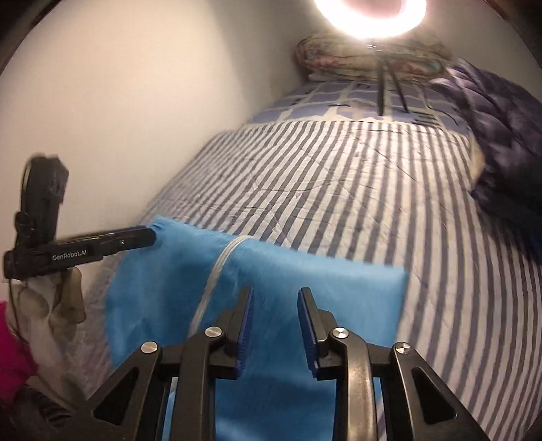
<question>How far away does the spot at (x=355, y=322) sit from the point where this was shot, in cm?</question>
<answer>It's about 12.5cm away.</answer>
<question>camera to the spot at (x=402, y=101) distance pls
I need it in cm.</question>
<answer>Somewhere near 42.7cm.</answer>
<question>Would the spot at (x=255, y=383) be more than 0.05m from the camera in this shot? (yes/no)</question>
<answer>Yes</answer>
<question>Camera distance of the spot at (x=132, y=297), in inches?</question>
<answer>Its depth is about 7.6in.</answer>
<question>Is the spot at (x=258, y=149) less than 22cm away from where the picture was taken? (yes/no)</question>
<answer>No</answer>
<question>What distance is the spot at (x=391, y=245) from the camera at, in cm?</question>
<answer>About 18.8cm.</answer>
